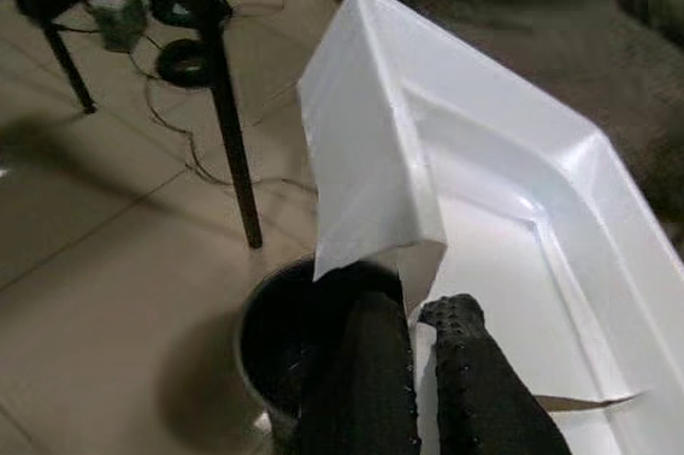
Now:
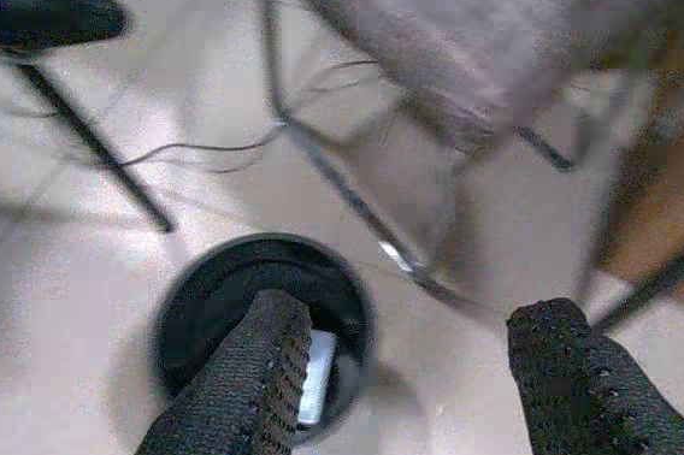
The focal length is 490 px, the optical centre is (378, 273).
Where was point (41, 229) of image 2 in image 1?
[154, 217]
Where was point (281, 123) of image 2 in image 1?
hidden
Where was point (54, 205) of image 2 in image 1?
[171, 202]
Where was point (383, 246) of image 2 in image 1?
hidden
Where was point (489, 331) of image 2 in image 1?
hidden
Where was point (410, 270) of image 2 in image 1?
hidden
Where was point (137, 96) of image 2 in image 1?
[263, 138]
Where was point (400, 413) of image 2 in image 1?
out of view
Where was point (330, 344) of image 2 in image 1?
hidden
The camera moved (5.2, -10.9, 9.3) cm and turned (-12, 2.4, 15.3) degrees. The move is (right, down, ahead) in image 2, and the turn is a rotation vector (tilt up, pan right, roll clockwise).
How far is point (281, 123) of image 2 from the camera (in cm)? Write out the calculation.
Same point in image 1: hidden, so can't triangulate
Depth by eye ≈ 93.5 cm
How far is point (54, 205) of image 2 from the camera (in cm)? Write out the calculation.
Same point in image 1: (171, 202)
Lens distortion: small
Corrected for the turn = (171, 202) rotated by (12, -2.4, -15.3) degrees = (111, 156)
Parallax in x = 111 − 54 = 57 px
Pixels from centre = 111 − 378 = -267 px
Depth = (focal length × move right − pixels from centre × move ahead) ÷ parallax = (490 × 5.2 − (-267) × 9.3) ÷ 57 = (2548 − (-2483.1)) ÷ 57 = 5031.1 ÷ 57 = 88.3 cm
